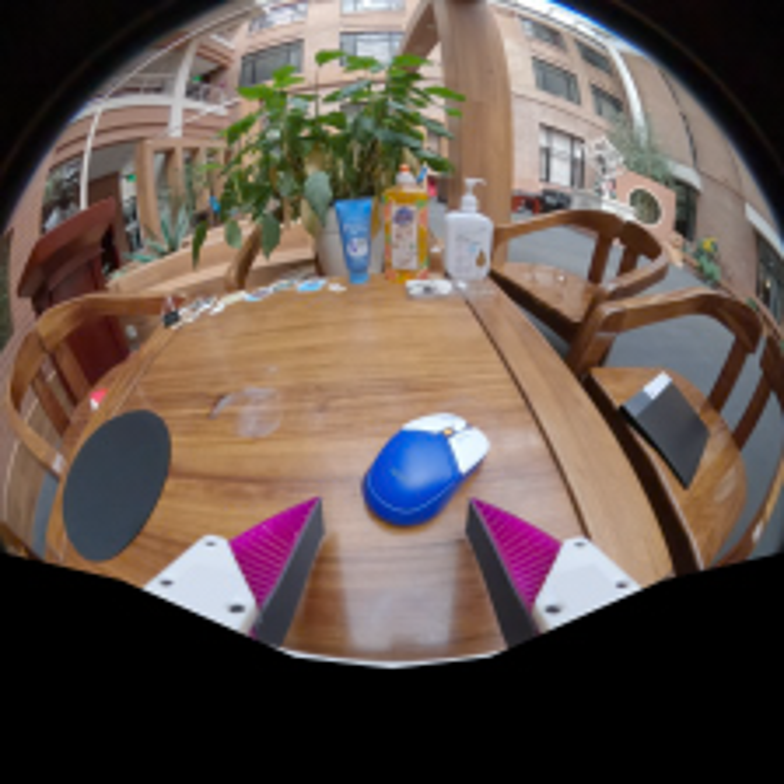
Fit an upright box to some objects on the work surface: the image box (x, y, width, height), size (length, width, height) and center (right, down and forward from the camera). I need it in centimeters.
blue and white computer mouse: [364, 413, 126, 112], [9.8, 5.3, 4.1], [2.6, 5.4, 21.3] cm

